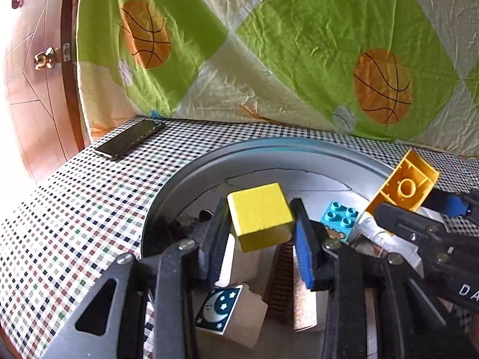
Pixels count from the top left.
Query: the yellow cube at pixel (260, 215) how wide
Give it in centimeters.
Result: Roughly 2.9 centimeters
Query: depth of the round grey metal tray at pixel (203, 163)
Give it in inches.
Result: Roughly 8.7 inches
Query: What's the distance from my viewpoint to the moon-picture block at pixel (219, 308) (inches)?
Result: Roughly 3.8 inches
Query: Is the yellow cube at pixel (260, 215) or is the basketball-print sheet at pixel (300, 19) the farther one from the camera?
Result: The basketball-print sheet
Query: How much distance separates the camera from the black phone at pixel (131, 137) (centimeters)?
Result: Roughly 35.9 centimeters
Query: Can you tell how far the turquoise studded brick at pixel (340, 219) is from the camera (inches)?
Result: Roughly 6.9 inches
